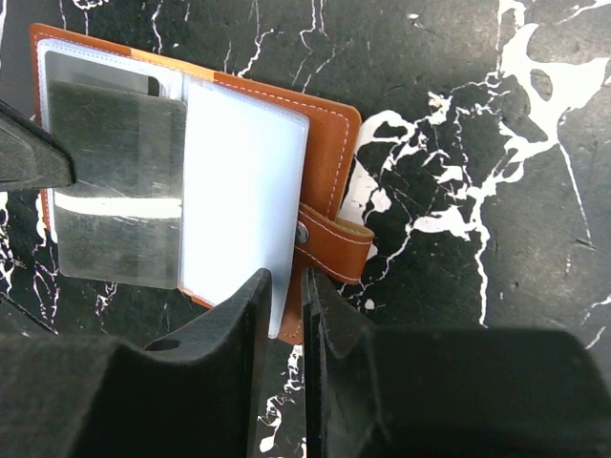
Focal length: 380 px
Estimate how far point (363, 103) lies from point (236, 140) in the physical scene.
~4.8 cm
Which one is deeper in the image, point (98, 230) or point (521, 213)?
point (98, 230)
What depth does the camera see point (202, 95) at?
~14.0 cm
